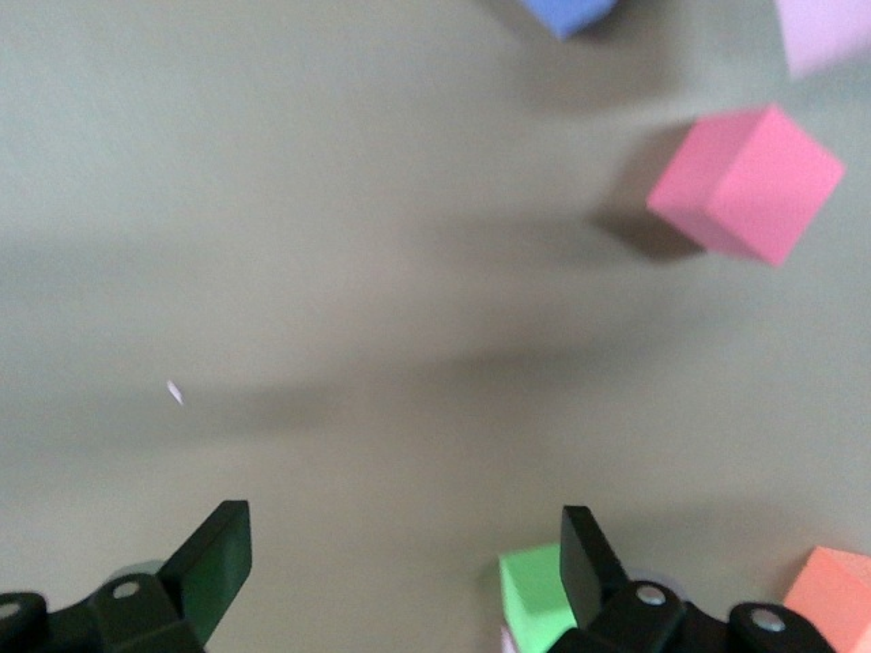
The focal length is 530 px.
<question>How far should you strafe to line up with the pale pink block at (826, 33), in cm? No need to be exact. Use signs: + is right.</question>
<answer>24</answer>
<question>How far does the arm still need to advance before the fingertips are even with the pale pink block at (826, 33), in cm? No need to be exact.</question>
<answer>17</answer>
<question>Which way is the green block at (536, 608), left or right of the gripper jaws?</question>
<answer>right</answer>
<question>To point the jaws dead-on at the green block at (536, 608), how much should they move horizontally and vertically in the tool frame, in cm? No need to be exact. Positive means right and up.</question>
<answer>7, -13</answer>
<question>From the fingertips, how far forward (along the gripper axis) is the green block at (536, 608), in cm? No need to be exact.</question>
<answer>16</answer>
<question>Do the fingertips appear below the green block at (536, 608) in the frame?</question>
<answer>no</answer>
